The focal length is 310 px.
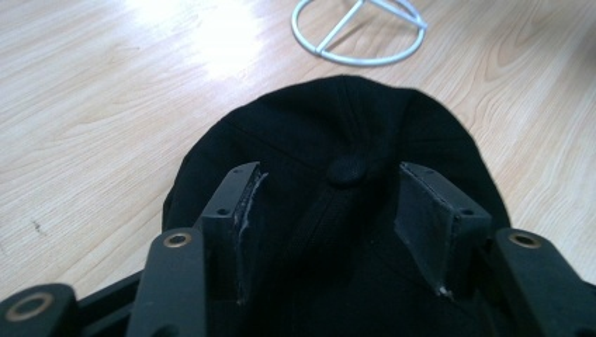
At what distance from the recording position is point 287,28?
317mm

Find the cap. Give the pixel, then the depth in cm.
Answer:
(343, 132), 19.4 cm

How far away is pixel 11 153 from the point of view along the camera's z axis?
23.3cm

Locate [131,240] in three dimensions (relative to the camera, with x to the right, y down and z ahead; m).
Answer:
(-0.109, 0.047, 0.199)

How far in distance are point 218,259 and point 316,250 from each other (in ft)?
0.33

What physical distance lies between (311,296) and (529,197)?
0.18 metres

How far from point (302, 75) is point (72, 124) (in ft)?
0.65

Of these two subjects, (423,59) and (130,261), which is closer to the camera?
(130,261)

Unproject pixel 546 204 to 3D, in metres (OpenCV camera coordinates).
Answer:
(0.175, 0.025, 0.214)

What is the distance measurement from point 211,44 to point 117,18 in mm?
116

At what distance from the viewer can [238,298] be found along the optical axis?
0.242ft

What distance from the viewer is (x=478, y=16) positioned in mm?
333

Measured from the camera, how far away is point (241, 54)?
0.30 meters

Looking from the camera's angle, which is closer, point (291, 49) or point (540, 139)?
point (540, 139)

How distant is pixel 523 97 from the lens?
0.27 m

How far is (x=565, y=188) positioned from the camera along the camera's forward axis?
8.70 inches

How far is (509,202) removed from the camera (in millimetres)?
214

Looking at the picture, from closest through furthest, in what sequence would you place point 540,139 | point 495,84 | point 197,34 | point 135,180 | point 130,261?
point 130,261 < point 135,180 < point 540,139 < point 495,84 < point 197,34
